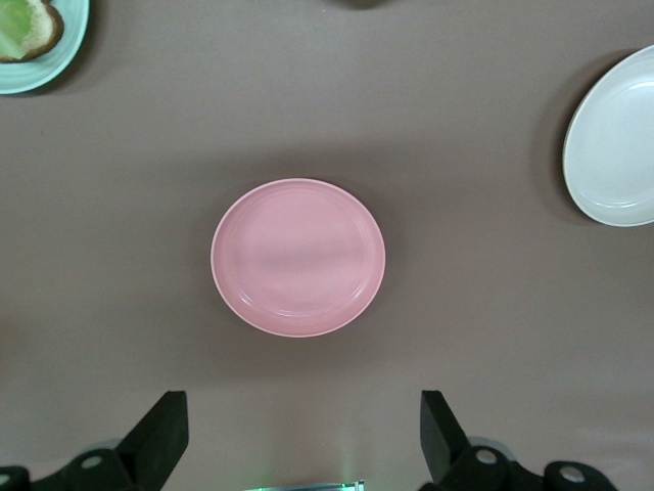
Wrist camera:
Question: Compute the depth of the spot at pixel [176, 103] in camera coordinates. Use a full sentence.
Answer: The spot at pixel [176, 103] has a depth from the camera of 15.7 inches.

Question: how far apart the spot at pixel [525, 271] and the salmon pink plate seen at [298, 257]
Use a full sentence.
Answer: The distance from the spot at pixel [525, 271] to the salmon pink plate seen at [298, 257] is 11.5 inches.

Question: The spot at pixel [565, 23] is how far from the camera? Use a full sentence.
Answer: The picture puts the spot at pixel [565, 23] at a depth of 15.6 inches.

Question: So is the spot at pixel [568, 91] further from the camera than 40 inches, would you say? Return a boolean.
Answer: false

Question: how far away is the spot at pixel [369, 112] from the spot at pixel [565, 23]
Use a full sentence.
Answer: The estimated distance from the spot at pixel [369, 112] to the spot at pixel [565, 23] is 8.5 inches.

